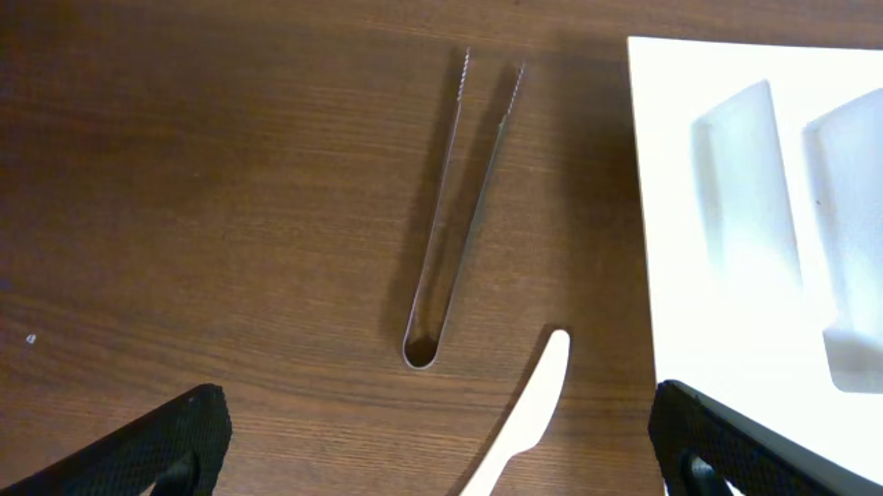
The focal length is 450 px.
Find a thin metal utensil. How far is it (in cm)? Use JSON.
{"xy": [476, 221], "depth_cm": 30.6}
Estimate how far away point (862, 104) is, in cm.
29.7
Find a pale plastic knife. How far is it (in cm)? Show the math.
Location: (529, 419)
Opposite edges: (511, 412), (544, 430)
Span in pixels = √((544 - 511)² + (430 - 412)²) = 38 px
Actual span ≈ 2.2 cm
Depth = focal length · actual span / span in pixels = 450 · 2.2 / 38 = 26.1 cm
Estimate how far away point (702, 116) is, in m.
0.314
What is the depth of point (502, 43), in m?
0.344
